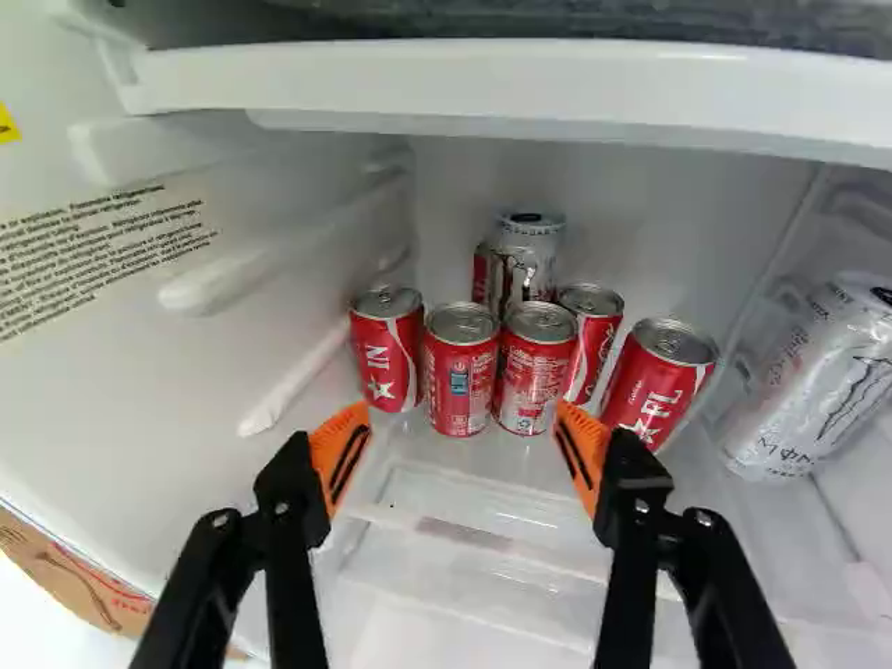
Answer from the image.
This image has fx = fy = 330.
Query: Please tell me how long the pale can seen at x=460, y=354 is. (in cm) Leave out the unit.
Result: 10.6
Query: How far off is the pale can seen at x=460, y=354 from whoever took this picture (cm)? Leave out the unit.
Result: 22.2
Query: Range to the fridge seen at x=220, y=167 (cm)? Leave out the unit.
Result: 15.1
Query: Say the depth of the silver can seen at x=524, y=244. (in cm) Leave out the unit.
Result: 25.5
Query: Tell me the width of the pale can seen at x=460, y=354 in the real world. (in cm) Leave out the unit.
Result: 5.1
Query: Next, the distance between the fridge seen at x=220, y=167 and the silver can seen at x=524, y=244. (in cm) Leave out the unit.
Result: 19.1
